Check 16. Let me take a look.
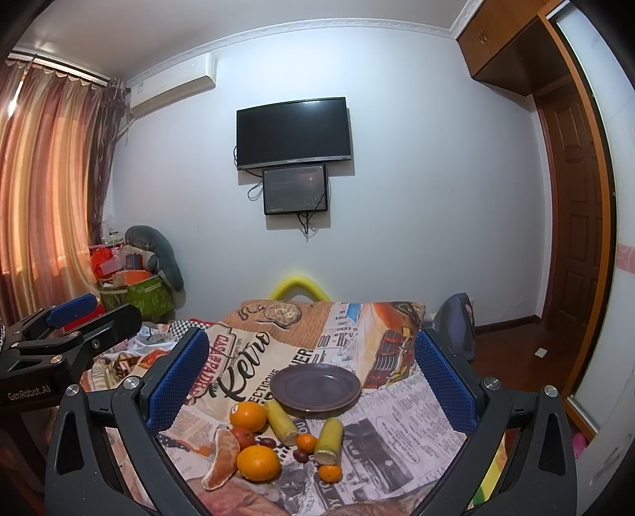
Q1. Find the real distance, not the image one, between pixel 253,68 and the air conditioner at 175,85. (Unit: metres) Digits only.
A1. 0.61

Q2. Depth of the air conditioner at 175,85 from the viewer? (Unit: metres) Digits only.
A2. 1.28

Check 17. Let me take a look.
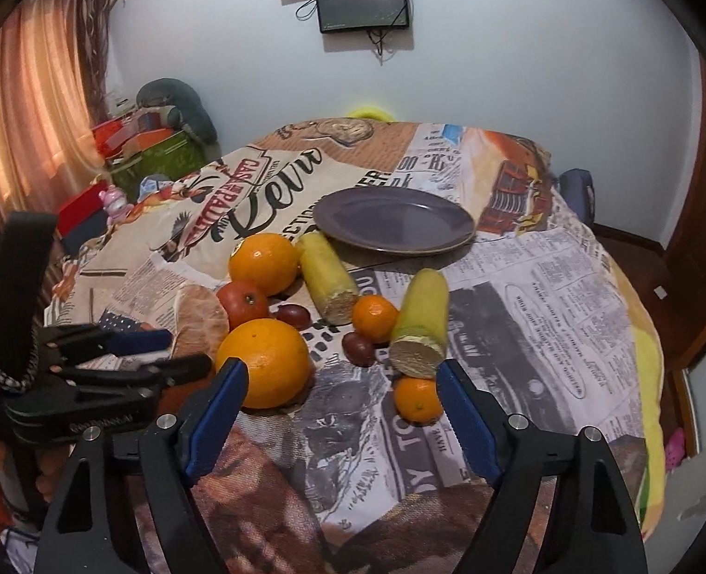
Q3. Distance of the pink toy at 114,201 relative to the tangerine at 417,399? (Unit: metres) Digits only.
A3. 1.05

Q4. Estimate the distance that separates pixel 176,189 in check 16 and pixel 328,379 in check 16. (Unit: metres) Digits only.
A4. 1.69

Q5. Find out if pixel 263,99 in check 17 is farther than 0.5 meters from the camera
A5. yes

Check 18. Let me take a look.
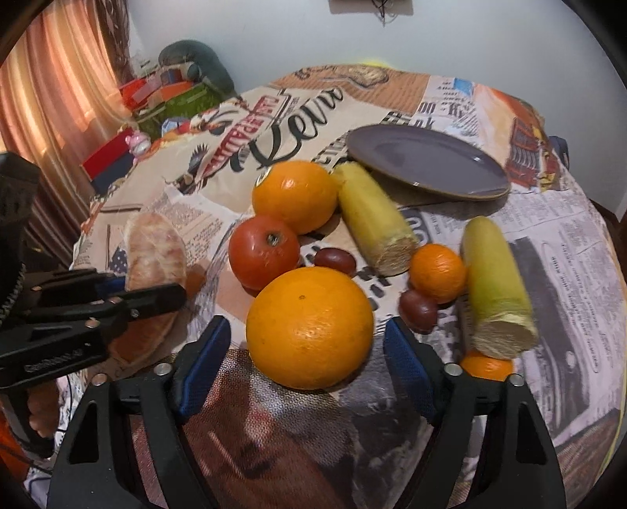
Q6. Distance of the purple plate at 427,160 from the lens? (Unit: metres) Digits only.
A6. 0.24

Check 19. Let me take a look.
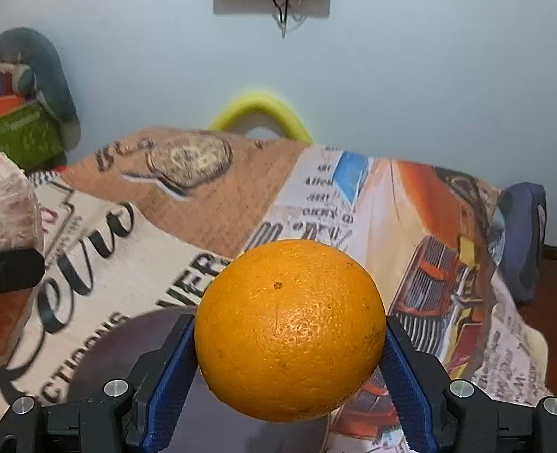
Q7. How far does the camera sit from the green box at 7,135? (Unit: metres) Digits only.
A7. 1.03

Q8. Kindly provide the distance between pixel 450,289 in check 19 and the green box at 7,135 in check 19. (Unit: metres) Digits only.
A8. 1.55

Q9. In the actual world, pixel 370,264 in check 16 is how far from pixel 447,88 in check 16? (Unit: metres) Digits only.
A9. 1.46

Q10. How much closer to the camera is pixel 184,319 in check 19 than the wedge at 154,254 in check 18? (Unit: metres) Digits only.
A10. 0.02

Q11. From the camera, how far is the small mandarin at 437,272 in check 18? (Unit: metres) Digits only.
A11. 0.12

